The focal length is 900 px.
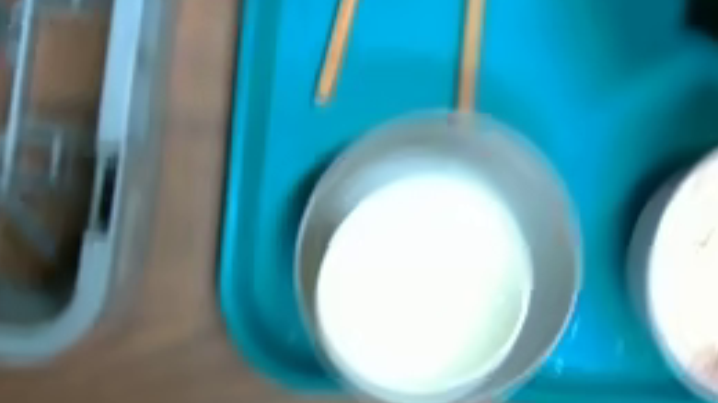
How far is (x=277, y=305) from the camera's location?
0.395 m

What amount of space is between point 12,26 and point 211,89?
8.2cm

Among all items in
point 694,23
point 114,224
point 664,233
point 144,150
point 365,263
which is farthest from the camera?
point 664,233

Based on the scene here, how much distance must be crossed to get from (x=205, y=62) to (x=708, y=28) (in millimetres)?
211

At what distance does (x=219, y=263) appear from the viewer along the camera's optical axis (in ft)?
1.295

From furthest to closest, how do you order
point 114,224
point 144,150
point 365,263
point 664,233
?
point 664,233 → point 144,150 → point 365,263 → point 114,224

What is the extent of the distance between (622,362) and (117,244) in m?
0.253

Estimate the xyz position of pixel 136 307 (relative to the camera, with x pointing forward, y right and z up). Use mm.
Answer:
(389, -95, -46)

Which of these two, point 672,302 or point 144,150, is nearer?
point 144,150

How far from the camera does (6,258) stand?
1.208ft

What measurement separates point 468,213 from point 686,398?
184 millimetres

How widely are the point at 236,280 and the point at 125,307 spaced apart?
0.049 metres

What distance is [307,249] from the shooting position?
351 mm

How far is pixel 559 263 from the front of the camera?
14.70 inches

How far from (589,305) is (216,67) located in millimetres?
204

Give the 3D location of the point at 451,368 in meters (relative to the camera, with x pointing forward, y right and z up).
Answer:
(0.320, 0.033, -0.060)

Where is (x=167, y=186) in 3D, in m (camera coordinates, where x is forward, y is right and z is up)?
(0.392, -0.082, 0.006)

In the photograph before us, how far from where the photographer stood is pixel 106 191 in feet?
0.991

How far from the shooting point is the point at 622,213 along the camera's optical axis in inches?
16.82

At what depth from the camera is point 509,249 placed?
12.72 inches

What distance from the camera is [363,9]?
40.4 centimetres

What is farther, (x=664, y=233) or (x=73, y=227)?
(x=664, y=233)

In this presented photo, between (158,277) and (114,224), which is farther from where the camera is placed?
(158,277)
